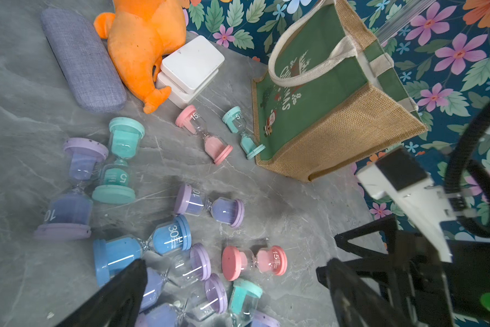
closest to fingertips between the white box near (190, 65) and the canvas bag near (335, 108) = the canvas bag
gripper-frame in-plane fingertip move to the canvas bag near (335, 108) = right: 0.14 m, then up: 0.03 m
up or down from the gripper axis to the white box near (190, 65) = up
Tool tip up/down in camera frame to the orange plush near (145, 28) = up
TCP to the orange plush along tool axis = 0.28 m
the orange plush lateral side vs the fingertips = left
